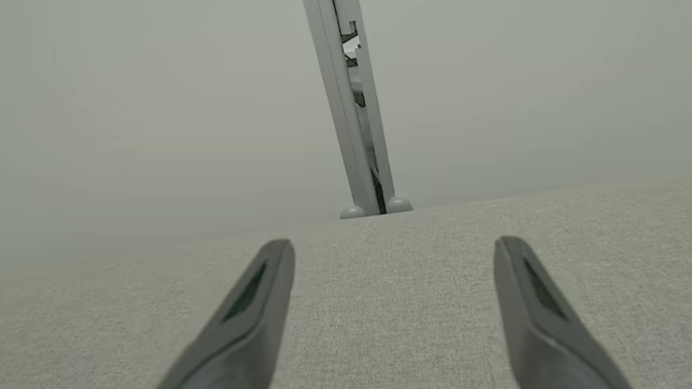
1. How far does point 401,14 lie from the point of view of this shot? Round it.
That's 0.60 m.
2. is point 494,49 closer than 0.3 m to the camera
nope
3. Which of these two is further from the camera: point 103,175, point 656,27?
Point 103,175 is further.
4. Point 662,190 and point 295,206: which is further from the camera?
My answer is point 295,206.
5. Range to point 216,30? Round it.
Point 216,30 sits about 0.63 m away.
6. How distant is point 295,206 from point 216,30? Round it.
About 0.26 m apart.
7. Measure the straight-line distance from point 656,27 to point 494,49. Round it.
It's about 0.19 m.
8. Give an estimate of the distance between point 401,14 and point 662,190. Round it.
About 0.35 m, straight-line.
